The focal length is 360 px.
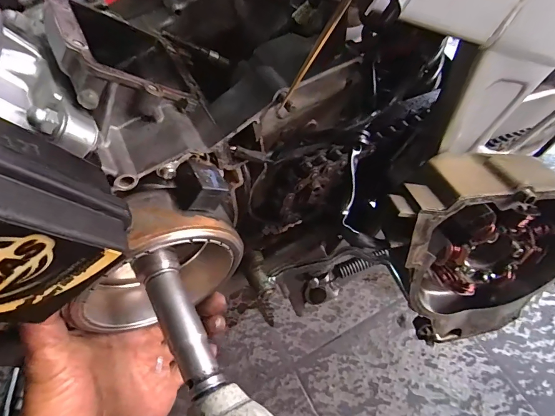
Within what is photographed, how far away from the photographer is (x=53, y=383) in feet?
0.672

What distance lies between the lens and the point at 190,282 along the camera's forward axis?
286mm

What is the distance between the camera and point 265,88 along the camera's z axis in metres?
0.209

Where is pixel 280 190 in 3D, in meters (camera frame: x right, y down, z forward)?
(0.002, -0.013, 0.271)

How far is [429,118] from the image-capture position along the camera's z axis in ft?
0.847

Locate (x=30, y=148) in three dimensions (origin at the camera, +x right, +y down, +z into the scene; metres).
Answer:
(-0.096, -0.023, 0.141)

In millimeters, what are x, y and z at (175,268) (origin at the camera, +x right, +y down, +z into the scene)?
(-70, 42, 247)

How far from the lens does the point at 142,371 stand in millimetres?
268

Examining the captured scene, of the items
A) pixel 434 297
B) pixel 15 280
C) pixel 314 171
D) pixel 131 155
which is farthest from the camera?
pixel 434 297

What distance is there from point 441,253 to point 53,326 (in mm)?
258

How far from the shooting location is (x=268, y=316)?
64.1 cm

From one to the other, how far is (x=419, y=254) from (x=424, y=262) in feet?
0.037

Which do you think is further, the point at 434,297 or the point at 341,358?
the point at 341,358

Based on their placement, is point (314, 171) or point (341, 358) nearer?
point (314, 171)

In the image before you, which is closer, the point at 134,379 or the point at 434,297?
the point at 134,379

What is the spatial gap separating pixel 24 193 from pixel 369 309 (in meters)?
0.601

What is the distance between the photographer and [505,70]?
220mm

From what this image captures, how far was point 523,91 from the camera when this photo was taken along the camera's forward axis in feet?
0.841

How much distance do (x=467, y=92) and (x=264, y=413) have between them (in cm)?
22.2

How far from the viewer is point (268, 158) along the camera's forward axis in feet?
0.763

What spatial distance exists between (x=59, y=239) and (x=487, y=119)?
0.281 meters

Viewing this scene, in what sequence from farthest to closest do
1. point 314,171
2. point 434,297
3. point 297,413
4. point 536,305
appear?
1. point 536,305
2. point 297,413
3. point 434,297
4. point 314,171

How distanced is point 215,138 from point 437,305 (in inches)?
9.86
